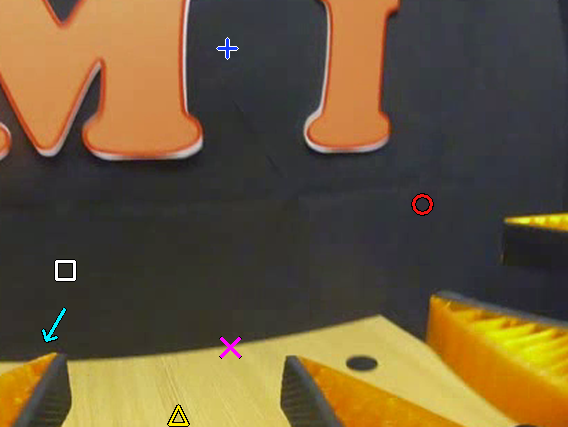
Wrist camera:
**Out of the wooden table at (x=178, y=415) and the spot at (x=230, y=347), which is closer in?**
The wooden table at (x=178, y=415) is closer to the camera.

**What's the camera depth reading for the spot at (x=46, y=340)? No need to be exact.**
Approximately 61 cm.

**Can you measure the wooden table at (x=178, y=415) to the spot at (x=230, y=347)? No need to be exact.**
Estimated: 20 cm.

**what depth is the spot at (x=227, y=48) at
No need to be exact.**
The camera is 55 cm from the spot at (x=227, y=48).

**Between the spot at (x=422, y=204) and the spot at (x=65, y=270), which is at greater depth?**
The spot at (x=422, y=204).

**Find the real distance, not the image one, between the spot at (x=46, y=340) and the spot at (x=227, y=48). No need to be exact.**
58 cm or so.

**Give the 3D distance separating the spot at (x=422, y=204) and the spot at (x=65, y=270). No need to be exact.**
Roughly 62 cm in a straight line.

